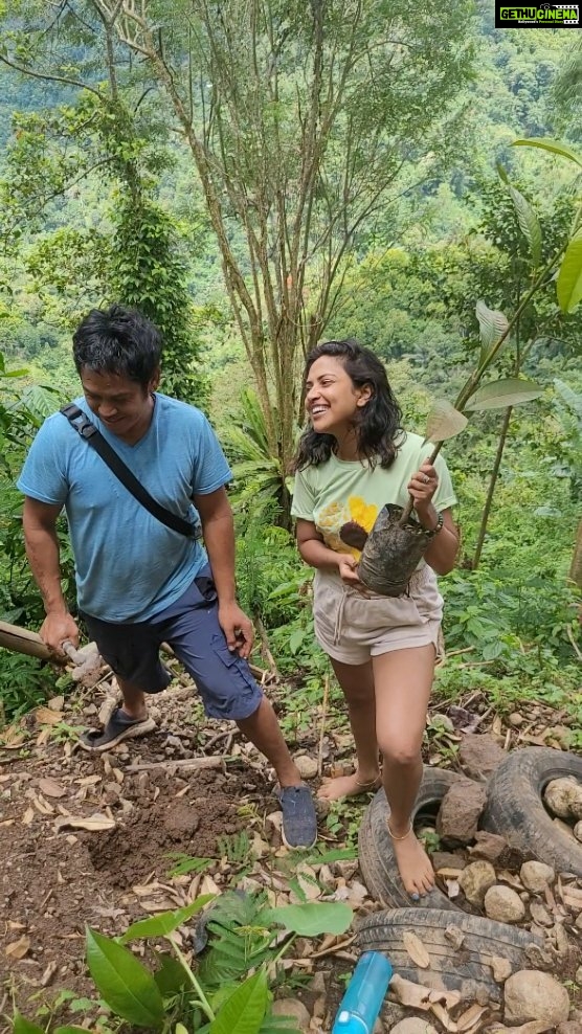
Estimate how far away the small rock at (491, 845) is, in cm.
200.4
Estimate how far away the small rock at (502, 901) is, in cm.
185.4
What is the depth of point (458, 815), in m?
2.090
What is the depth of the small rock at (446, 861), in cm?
205.1
